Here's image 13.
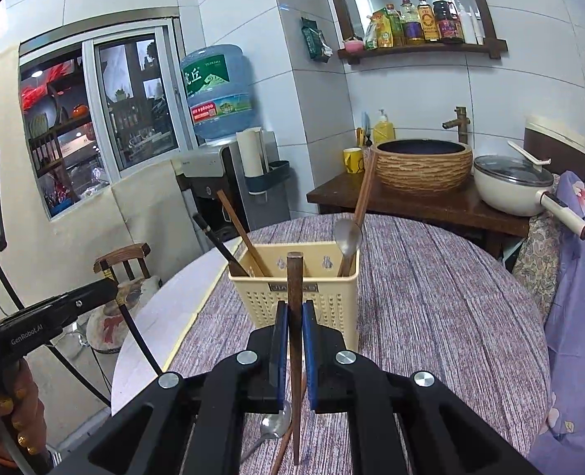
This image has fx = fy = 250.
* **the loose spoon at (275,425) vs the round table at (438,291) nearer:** the loose spoon
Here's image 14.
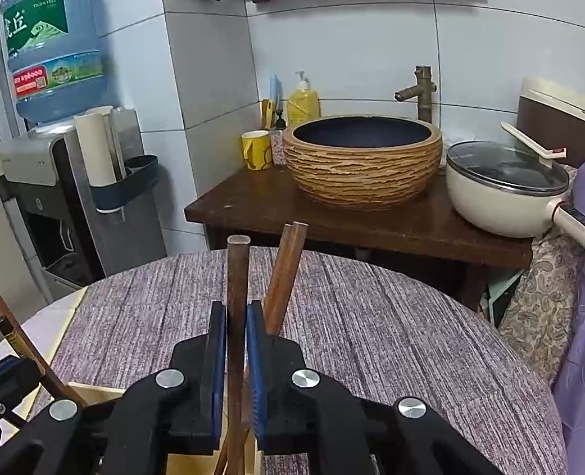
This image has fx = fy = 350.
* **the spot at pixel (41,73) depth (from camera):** 57 cm
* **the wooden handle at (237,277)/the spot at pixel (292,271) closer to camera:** the wooden handle at (237,277)
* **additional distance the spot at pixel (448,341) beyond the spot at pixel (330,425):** 34 cm
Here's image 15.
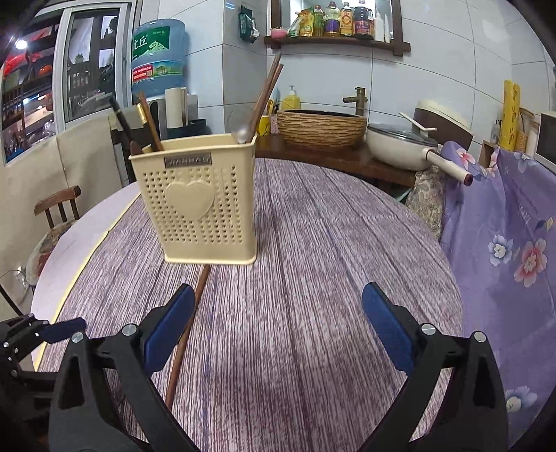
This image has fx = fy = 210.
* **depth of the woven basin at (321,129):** 69 cm
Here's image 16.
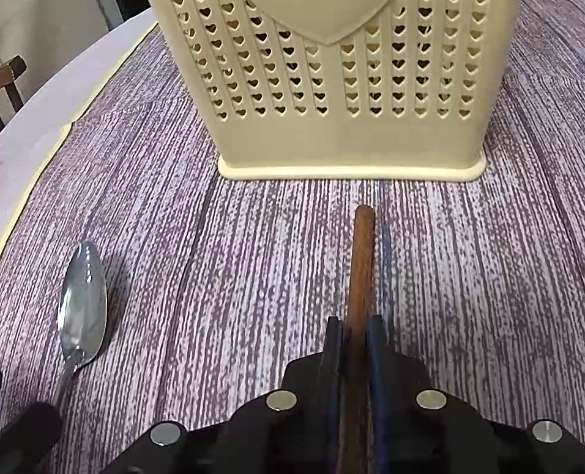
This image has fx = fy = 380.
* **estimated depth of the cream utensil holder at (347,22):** 11 cm
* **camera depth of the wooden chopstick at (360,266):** 14 cm
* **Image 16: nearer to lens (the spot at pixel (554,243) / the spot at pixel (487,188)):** the spot at pixel (554,243)
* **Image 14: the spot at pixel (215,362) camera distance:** 8 cm
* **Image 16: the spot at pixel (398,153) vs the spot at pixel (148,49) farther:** the spot at pixel (148,49)
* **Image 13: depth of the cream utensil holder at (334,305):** 26 cm
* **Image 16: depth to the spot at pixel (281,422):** 7 cm
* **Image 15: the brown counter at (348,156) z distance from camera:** 71 cm
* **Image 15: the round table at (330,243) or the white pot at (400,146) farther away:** the white pot
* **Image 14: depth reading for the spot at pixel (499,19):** 69 cm
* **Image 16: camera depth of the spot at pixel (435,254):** 14 cm
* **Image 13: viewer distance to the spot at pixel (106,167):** 80 cm
